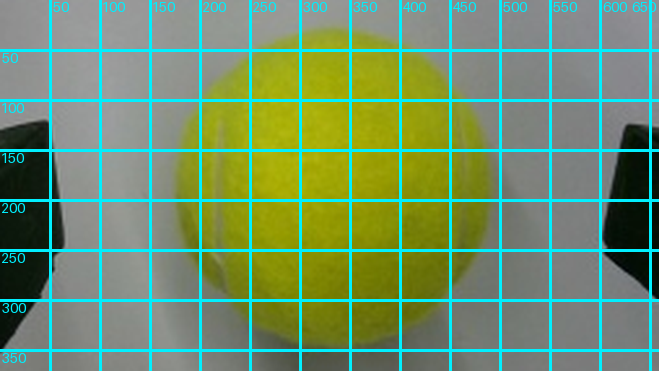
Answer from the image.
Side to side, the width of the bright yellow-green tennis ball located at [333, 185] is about 60 millimetres.
